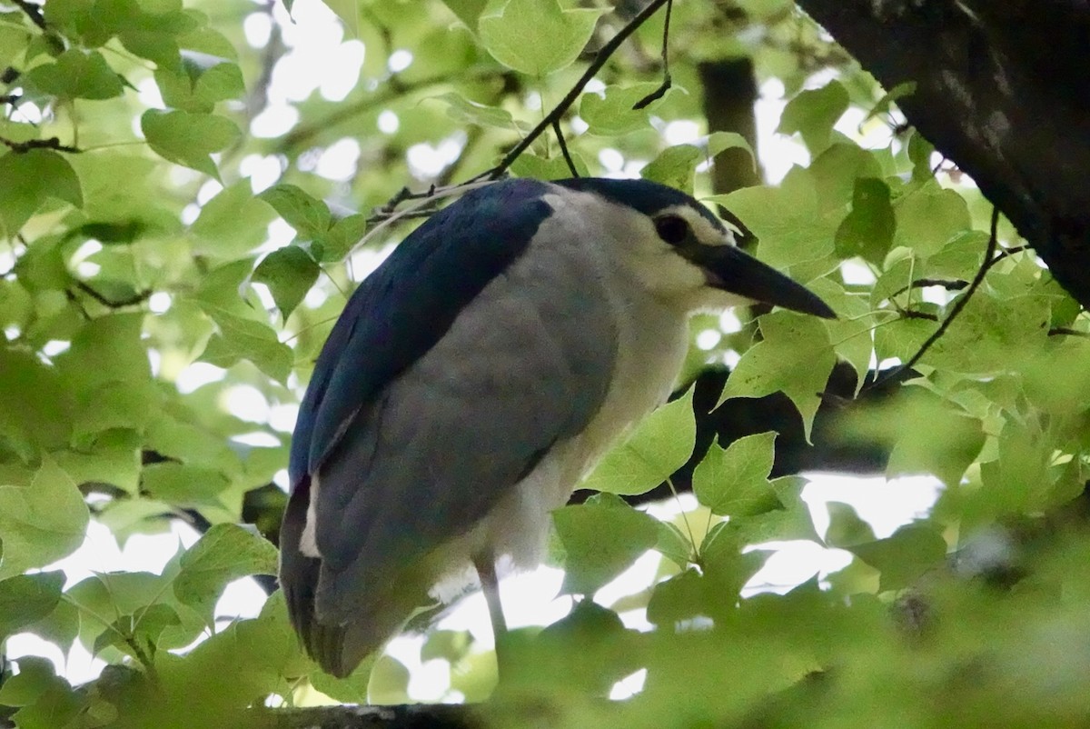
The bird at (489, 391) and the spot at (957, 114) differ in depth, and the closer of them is the spot at (957, 114).
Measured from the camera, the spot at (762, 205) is 78 cm away.
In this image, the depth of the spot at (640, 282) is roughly 93 cm.
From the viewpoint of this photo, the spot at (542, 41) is 84 cm away.
